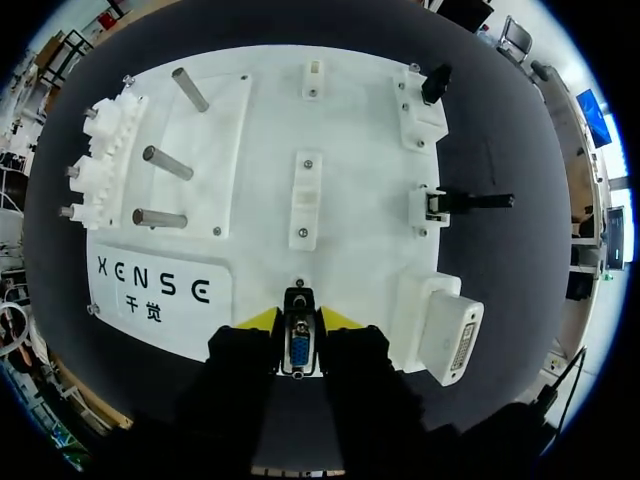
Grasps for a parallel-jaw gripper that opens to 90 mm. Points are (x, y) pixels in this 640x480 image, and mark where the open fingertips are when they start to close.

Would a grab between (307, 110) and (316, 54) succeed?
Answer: Yes

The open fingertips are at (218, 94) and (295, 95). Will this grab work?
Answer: No

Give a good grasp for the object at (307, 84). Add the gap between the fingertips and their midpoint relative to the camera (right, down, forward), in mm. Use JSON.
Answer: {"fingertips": [[288, 79], [338, 81]], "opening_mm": 35, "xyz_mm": [4, -108, 121]}

